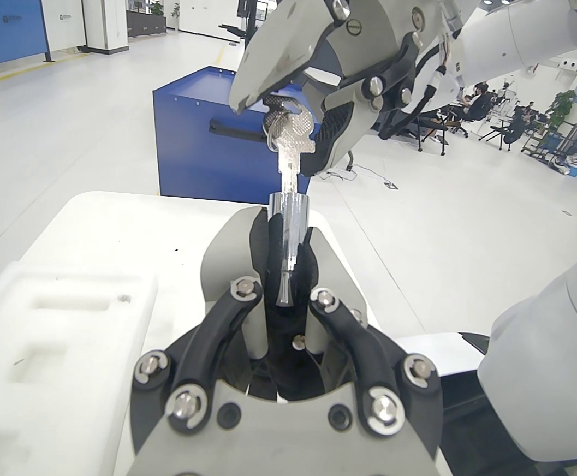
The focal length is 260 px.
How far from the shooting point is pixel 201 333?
7.5 centimetres

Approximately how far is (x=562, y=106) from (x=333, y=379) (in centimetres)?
749.8

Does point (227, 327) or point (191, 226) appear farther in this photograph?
point (191, 226)

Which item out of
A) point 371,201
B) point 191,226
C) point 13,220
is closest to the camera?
point 191,226

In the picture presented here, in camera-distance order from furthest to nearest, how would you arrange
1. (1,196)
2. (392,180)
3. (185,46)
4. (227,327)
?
(185,46), (392,180), (1,196), (227,327)

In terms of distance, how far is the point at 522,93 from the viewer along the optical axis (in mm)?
5262

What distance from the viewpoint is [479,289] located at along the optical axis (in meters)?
1.674

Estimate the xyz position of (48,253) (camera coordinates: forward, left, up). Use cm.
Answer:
(42.5, 41.1, -2.6)

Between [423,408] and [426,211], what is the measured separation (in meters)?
2.658

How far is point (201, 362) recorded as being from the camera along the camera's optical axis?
0.221 feet

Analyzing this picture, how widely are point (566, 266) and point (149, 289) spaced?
10.679 feet

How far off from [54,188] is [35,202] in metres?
0.173

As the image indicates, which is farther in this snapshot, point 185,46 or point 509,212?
point 185,46

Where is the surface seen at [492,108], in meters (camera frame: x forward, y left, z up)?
(5.459, -4.466, 2.837)

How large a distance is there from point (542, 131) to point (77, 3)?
29.995 feet

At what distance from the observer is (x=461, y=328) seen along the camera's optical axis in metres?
1.372

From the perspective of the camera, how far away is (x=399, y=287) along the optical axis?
4.977 feet

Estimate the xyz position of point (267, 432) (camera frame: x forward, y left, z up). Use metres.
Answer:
(0.056, 0.004, -0.042)

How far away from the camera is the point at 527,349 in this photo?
0.320 meters

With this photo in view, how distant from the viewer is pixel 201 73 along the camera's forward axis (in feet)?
2.999

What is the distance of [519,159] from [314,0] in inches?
287.65

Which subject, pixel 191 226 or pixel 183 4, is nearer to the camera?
pixel 191 226

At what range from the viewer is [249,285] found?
8.7 centimetres
